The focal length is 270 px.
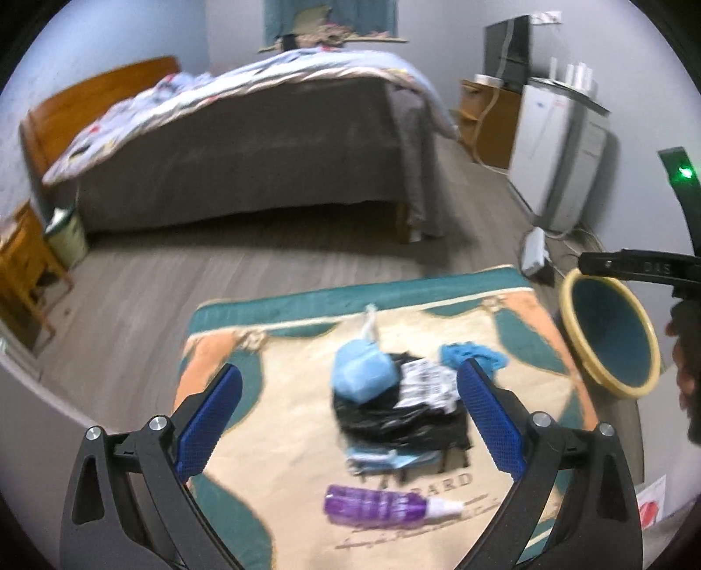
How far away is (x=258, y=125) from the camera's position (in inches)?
23.54

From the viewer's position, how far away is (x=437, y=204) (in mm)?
720

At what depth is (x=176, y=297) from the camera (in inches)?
26.88

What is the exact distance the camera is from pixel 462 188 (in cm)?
109.0

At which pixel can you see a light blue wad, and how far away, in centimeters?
(362, 373), 23.0 centimeters

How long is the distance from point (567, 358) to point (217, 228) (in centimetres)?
106.3

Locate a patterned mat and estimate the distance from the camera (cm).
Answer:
[272,443], 23.6 cm

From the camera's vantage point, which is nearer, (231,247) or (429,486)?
(429,486)

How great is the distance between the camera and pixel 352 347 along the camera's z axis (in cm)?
27.6

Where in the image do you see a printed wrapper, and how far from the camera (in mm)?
(427,382), 243 mm

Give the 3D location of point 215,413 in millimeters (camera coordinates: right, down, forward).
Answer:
(-48, 45, 81)

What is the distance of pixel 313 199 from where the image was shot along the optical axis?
2.391 feet

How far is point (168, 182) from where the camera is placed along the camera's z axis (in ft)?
2.353

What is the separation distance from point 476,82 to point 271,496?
1829mm

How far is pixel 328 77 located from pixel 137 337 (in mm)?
867

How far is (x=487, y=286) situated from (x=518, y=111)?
4.557 feet

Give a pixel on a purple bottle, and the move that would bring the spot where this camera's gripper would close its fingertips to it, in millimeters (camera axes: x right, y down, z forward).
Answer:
(377, 507), offset (23, 148, 41)

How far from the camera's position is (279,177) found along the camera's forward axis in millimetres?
688

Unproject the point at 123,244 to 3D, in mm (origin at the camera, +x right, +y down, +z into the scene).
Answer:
(-1044, -209, 899)

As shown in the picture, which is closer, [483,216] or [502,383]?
[502,383]

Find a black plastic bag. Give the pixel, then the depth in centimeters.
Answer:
(394, 421), 20.9 centimeters
